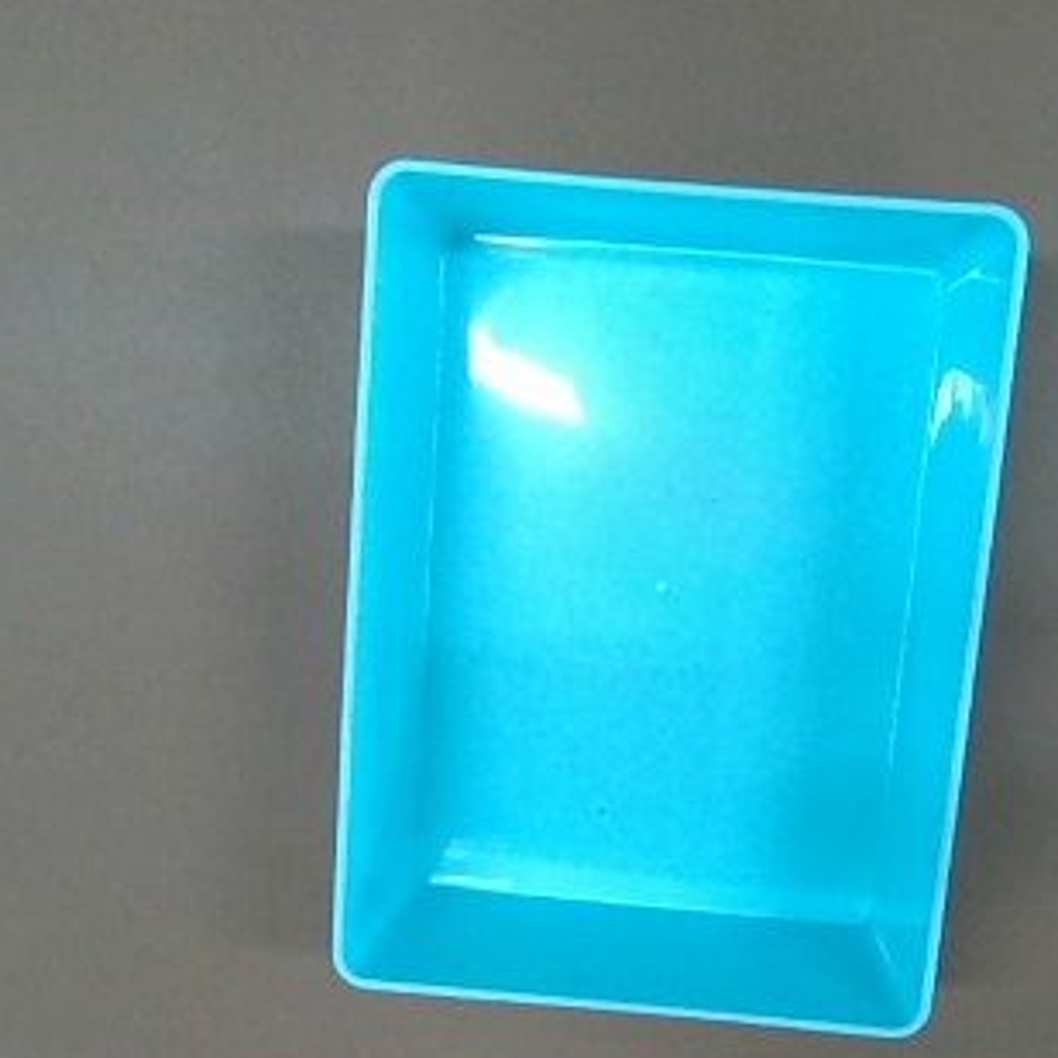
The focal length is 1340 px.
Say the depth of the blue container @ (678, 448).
0.594 m
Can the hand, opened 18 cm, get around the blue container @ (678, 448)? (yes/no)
No
